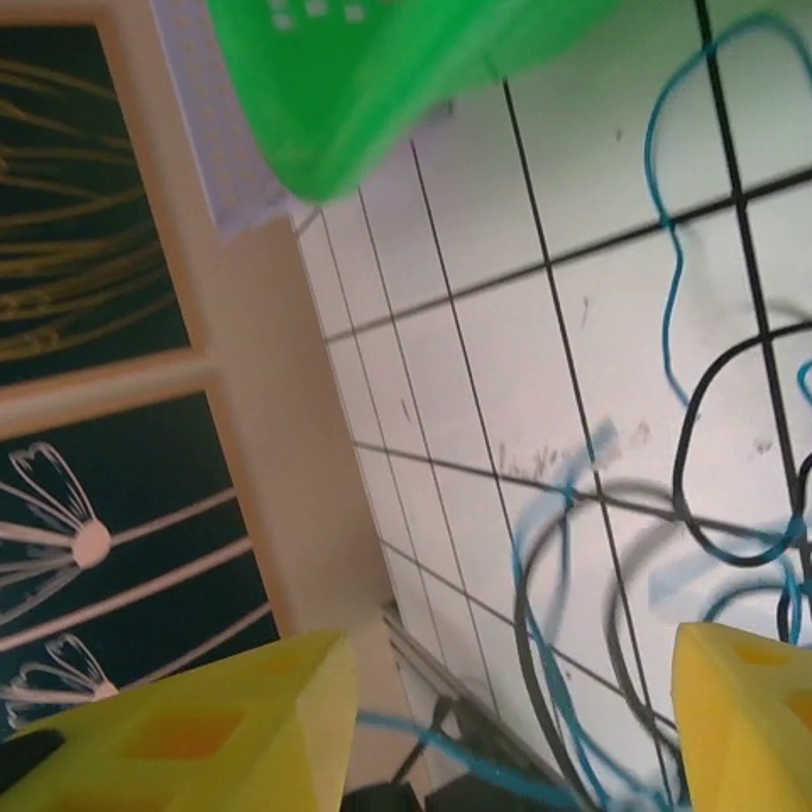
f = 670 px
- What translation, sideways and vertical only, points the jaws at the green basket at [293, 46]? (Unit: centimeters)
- That's 7.0 cm left and 8.3 cm up.
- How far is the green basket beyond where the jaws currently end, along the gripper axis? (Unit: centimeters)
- It's 17.9 cm.
